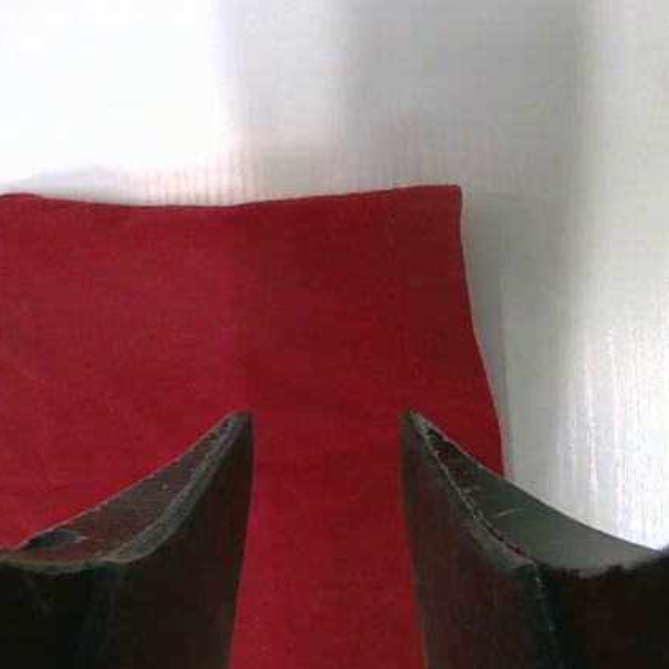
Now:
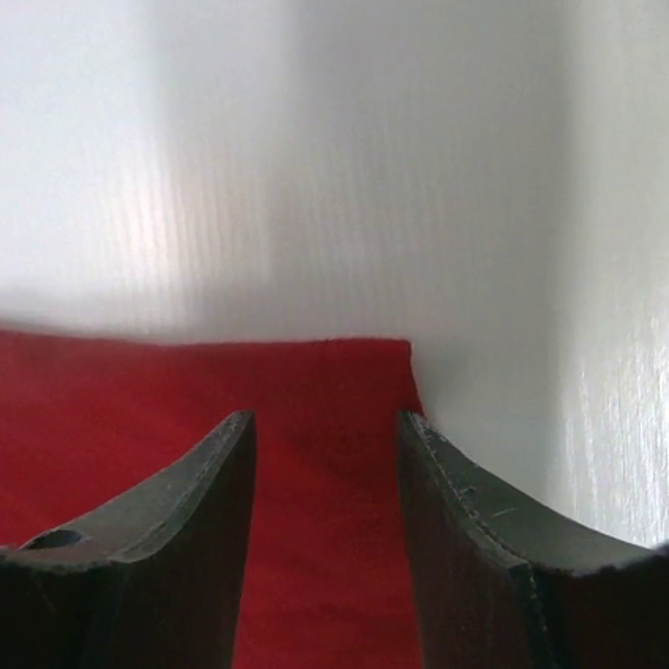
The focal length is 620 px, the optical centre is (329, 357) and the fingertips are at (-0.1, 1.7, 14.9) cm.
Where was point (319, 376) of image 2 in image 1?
[374, 225]
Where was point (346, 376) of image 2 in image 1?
[399, 224]
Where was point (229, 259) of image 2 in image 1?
[292, 120]
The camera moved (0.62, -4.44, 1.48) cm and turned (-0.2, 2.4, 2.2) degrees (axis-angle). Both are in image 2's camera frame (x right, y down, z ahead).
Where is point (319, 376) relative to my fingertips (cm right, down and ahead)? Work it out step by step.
In image 1: (374, 225)
Lens distortion: small
With the camera's turn undone = (374, 225) rotated by (0.2, -2.4, -2.2) degrees = (343, 222)
Parallax in y = 222 - 376 = -154 px
Pixels from centre = 222 - 357 = -135 px
Depth = (focal length * move down - pixels from centre * move ahead) / parallax = (620 * (-4.44) - (-135) * 1.48) / (-154) = (-2752.8 - (-199.8)) / (-154) = -2553 / (-154) = 16.6 cm
Right of the camera = (x - centre x) * depth / focal length = (319 - 329) * 16.6 / 620 = -0.3 cm
Down from the camera = (y - centre y) * depth / focal length = (376 - 357) * 16.6 / 620 = 0.5 cm
From the fingertips = (right, down, depth) - fingertips = (-0.3, 0.5, 16.6) - (-0.1, 1.7, 14.9) = (-0.2, -1.2, 1.7) cm
Between the fingers? no
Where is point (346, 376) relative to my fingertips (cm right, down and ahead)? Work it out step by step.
In image 1: (399, 224)
Lens distortion: small
With the camera's turn undone = (399, 224) rotated by (0.2, -2.4, -2.2) degrees = (368, 220)
Parallax in y = 220 - 376 = -156 px
Pixels from centre = 220 - 357 = -137 px
Depth = (focal length * move down - pixels from centre * move ahead) / parallax = (620 * (-4.44) - (-137) * 1.48) / (-156) = (-2752.8 - (-202.76)) / (-156) = -2550.04 / (-156) = 16.3 cm
Right of the camera = (x - centre x) * depth / focal length = (346 - 329) * 16.3 / 620 = 0.4 cm
Down from the camera = (y - centre y) * depth / focal length = (376 - 357) * 16.3 / 620 = 0.5 cm
From the fingertips = (right, down, depth) - fingertips = (0.4, 0.5, 16.3) - (-0.1, 1.7, 14.9) = (0.5, -1.2, 1.4) cm
Between the fingers? no
